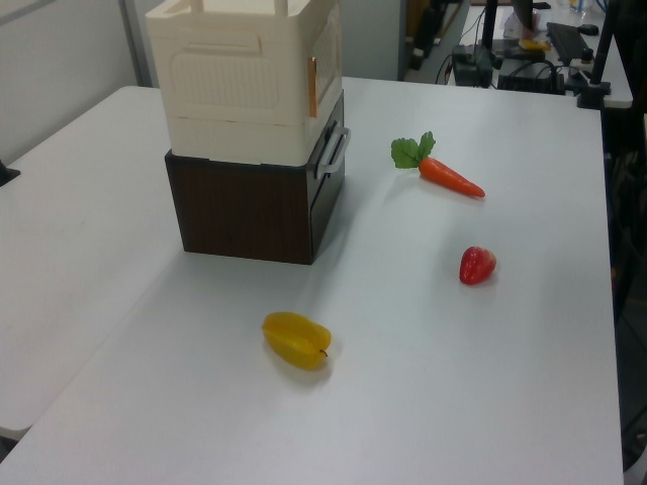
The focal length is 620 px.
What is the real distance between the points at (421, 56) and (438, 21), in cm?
6.4
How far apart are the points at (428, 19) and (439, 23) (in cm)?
4.5
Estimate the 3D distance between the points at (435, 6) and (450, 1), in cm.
2.6
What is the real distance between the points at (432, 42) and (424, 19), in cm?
12.9
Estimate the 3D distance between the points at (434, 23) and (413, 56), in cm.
6.7
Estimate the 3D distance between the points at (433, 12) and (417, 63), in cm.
8.9
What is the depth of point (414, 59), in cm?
106.6
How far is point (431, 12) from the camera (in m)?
1.012
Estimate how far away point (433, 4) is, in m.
1.032
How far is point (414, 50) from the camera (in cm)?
106.6
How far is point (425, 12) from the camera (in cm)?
101.3
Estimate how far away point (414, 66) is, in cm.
107.4
